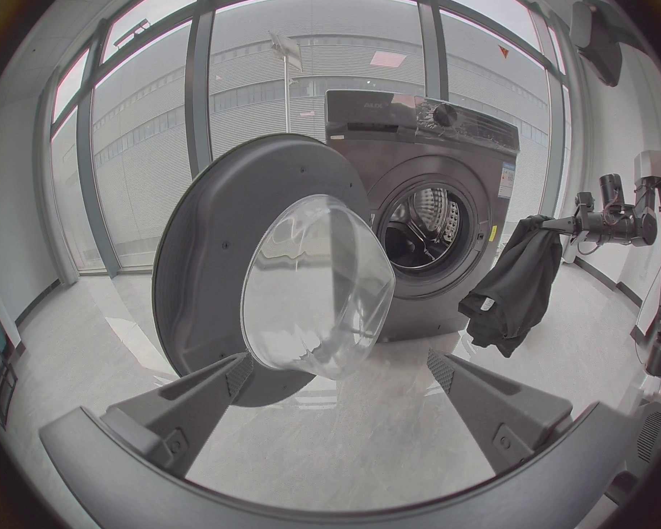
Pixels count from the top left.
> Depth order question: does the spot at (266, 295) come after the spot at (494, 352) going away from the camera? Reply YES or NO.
NO
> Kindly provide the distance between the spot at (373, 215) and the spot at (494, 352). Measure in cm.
79.4 cm
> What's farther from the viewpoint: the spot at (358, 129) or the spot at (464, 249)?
The spot at (464, 249)
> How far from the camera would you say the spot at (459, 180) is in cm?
43.0 cm
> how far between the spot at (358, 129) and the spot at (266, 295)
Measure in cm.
40.7 cm
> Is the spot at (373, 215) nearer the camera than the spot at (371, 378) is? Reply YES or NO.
YES
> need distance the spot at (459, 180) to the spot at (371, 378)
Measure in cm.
70.1 cm
